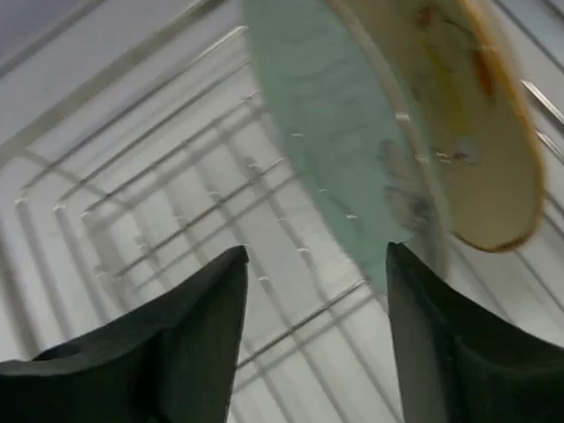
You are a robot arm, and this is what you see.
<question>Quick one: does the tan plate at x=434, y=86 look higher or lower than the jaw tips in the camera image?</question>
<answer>Higher</answer>
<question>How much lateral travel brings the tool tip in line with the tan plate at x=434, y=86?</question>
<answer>0.057m right</answer>
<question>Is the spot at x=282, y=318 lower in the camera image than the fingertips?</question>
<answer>Yes</answer>
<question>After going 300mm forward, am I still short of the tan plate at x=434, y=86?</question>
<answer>No</answer>
